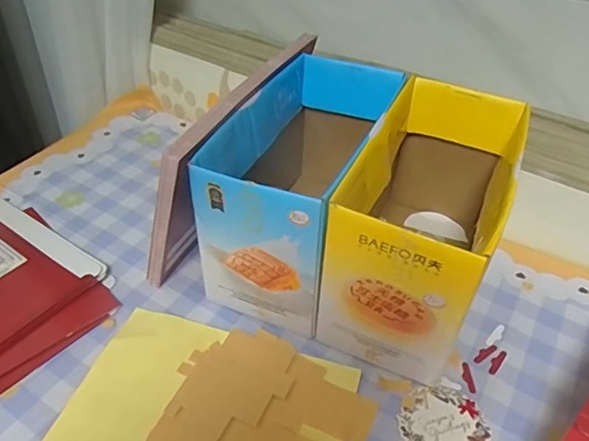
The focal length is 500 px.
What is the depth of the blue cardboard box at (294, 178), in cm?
49.2
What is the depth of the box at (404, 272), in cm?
45.8
